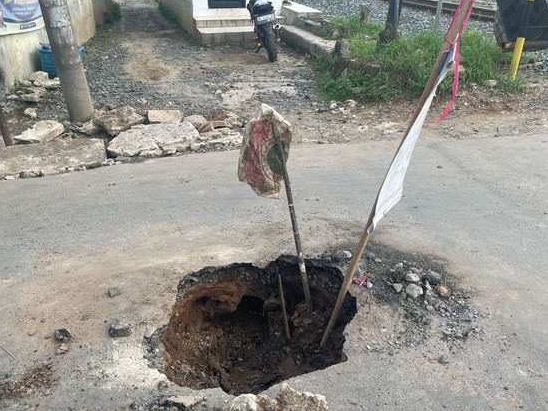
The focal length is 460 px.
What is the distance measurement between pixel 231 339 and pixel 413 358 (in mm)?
1650

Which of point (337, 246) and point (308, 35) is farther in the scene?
point (308, 35)

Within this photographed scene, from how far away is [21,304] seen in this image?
3390 mm

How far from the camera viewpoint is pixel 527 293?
136 inches

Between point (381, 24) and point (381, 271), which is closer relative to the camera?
point (381, 271)

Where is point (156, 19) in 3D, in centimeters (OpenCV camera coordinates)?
(-416, -658, 1636)

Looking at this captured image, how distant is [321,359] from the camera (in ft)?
10.9

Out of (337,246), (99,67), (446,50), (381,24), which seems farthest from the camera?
(381,24)

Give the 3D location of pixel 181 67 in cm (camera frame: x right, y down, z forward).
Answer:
(-212, -316, 1056)

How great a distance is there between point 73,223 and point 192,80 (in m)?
5.82

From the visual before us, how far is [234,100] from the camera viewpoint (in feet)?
27.6

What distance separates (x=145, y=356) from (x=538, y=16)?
807 cm

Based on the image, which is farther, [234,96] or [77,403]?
[234,96]

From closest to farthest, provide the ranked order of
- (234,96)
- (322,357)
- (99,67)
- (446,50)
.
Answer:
1. (446,50)
2. (322,357)
3. (234,96)
4. (99,67)

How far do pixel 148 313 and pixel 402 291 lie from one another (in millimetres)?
1870

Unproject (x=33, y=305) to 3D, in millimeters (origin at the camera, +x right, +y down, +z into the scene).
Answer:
(-1767, 736, 3369)

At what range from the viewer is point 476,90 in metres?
7.87

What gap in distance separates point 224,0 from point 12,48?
654cm

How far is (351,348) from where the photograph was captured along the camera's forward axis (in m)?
2.95

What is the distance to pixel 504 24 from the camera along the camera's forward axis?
8.12m

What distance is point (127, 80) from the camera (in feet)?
31.4

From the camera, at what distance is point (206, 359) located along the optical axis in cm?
354

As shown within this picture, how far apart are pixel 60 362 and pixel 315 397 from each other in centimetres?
164
